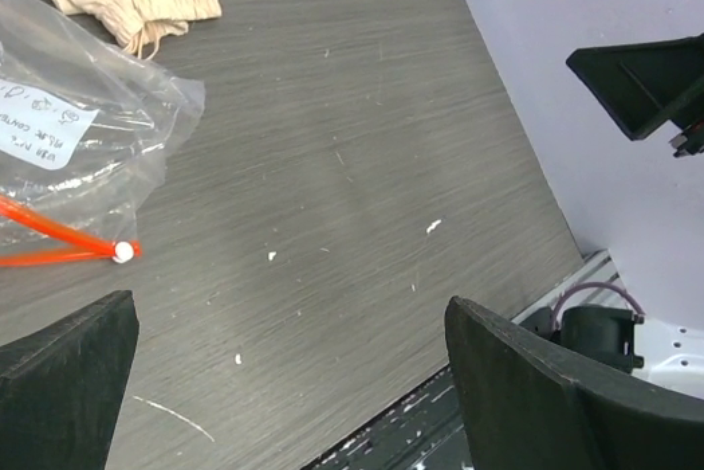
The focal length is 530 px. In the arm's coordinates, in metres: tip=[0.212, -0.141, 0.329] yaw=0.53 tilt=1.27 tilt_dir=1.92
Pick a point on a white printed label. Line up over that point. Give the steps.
White printed label: pixel (31, 125)
Spot straight below the gripper: (89, 382)
Error right in the picture ≈ -0.074 m
Error up in the picture ≈ 0.153 m
Picture right, in the arm's axes = (cos(yaw), sin(yaw)) = (cos(0.53), sin(0.53)) = (0.863, 0.506)
Picture up, in the arm's axes = (-sin(yaw), cos(yaw)) = (-0.506, 0.863)
Move = error right × picture right + error up × picture up = -0.074 × (0.863, 0.506) + 0.153 × (-0.506, 0.863) = (-0.141, 0.095) m
Target = tip + move = (0.212, -0.141) + (-0.141, 0.095) = (0.071, -0.046) m
Length of the move = √((-0.141)² + 0.095²) = 0.170 m
Lined up already (within 0.02 m)? 0.170 ≥ 0.02, so no
